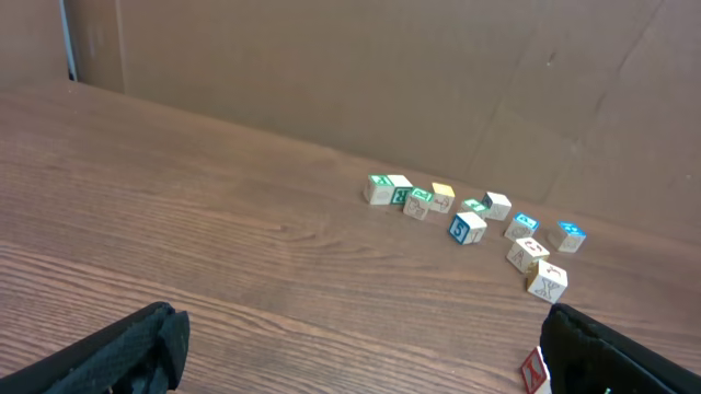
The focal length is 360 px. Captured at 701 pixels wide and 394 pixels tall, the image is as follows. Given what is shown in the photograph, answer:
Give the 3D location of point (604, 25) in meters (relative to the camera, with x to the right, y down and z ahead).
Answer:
(0.356, -0.243, 0.494)

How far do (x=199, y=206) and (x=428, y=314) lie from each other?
27.1 centimetres

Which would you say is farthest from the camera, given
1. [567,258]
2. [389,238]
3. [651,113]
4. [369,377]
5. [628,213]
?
[628,213]

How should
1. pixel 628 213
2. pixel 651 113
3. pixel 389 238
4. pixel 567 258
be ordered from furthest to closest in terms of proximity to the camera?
pixel 628 213 → pixel 651 113 → pixel 567 258 → pixel 389 238

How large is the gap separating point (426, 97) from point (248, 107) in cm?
31.0

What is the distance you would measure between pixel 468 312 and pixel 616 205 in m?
0.45

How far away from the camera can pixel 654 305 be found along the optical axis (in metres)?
0.44

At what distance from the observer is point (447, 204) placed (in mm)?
507

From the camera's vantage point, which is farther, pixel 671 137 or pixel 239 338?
pixel 671 137

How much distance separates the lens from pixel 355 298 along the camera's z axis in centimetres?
33.5

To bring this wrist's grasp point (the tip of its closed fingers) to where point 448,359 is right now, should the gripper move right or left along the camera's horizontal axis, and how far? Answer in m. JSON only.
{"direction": "right", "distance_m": 0.084}

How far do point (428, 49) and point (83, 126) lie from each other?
0.51 metres

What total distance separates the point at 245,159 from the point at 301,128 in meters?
0.15

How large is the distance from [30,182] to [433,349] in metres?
0.43

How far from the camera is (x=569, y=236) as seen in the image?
487mm

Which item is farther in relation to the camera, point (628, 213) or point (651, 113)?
point (628, 213)

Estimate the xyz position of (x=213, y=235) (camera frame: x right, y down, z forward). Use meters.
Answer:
(-0.140, 0.038, 0.362)

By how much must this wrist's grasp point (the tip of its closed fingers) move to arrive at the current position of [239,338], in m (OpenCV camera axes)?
(-0.084, 0.074, 0.176)

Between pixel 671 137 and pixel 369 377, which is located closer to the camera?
pixel 369 377

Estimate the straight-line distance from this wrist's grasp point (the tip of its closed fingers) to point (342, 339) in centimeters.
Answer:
21.3

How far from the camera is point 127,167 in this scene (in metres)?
0.43

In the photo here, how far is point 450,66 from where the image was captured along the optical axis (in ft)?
1.80

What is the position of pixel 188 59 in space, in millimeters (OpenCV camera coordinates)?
(-277, -238, 606)

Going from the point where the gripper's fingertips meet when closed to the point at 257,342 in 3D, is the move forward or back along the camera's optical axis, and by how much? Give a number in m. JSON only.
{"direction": "forward", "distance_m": 0.177}

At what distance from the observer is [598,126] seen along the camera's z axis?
559 mm

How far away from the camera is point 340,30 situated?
0.55 m

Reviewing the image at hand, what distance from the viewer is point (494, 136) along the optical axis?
58.8 centimetres
